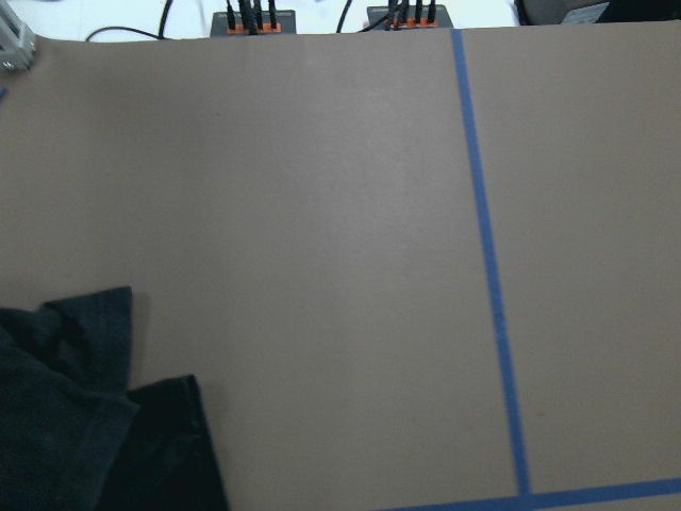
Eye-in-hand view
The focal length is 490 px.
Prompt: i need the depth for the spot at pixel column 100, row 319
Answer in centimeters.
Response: 35.6 centimetres

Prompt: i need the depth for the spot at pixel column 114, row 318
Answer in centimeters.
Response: 35.8 centimetres

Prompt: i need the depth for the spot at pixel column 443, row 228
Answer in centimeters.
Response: 39.7 centimetres

